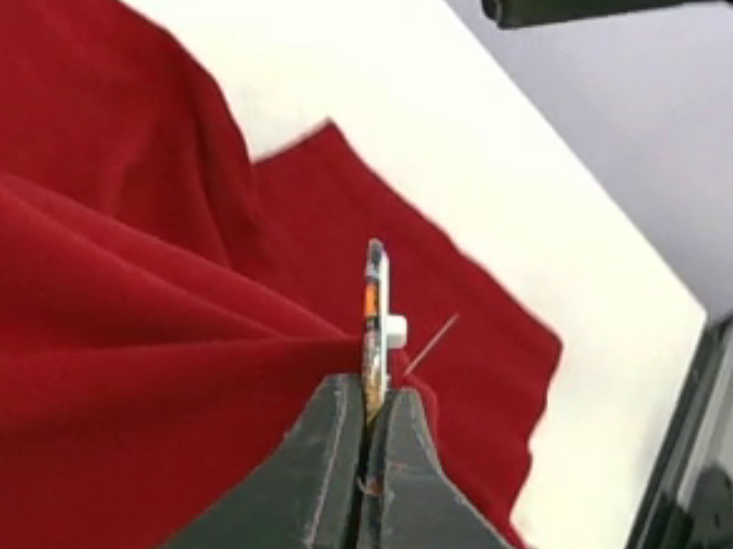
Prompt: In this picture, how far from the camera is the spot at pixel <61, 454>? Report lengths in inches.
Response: 12.2 inches

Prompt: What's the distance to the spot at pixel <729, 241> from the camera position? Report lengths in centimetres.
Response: 76.3 centimetres

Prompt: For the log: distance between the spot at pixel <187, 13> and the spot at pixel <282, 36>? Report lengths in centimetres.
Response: 6.5 centimetres

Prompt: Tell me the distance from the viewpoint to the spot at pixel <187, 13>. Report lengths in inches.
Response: 20.1 inches

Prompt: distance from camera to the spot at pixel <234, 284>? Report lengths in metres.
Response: 0.381 metres

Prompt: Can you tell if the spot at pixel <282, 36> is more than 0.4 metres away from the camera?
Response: yep

